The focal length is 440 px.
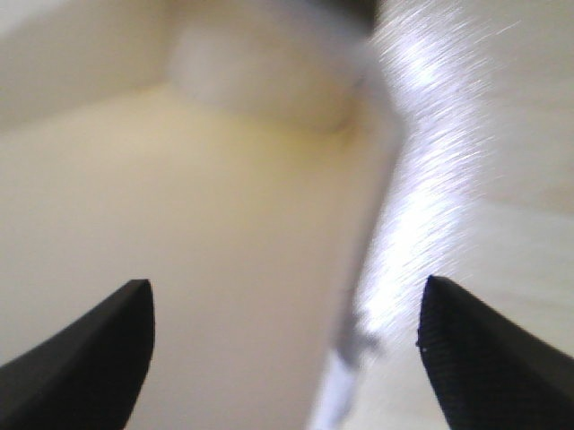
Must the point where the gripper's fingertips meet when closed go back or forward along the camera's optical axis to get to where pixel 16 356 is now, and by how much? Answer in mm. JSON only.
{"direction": "forward", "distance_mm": 132}

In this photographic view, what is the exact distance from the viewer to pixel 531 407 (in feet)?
0.241

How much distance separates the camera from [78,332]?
0.089m

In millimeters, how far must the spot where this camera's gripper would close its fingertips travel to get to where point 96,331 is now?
49

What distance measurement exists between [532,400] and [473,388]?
2.2cm

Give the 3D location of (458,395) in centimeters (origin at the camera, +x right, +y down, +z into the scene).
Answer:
(3.9, 4.4, 10.1)

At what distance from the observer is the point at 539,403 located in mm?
71

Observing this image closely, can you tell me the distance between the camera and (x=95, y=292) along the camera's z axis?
0.270m

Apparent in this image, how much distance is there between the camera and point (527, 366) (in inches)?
3.05

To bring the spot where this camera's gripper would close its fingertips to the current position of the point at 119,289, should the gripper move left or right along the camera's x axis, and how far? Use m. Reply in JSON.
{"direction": "left", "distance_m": 0.039}

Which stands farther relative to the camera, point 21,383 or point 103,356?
point 103,356

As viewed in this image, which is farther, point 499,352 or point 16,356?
point 16,356

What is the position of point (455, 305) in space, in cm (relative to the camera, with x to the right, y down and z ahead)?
(3.8, 2.4, 10.2)

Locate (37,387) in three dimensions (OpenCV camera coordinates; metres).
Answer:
(-0.039, 0.029, 0.070)

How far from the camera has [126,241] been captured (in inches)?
11.87

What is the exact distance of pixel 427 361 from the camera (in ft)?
0.387

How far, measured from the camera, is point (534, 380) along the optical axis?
0.241ft

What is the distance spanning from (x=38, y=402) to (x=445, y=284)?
0.090m

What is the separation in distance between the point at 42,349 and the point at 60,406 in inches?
0.54

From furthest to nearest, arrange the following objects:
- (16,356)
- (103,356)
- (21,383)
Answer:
(16,356), (103,356), (21,383)

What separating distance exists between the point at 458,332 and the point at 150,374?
20.3 cm

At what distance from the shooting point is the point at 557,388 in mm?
70

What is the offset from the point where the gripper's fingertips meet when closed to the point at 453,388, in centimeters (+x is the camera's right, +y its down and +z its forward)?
(3.8, 1.3, -1.7)

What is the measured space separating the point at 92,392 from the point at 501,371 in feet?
0.253

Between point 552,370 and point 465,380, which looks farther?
point 465,380

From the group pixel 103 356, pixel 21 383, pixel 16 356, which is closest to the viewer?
pixel 21 383

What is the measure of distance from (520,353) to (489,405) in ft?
0.045
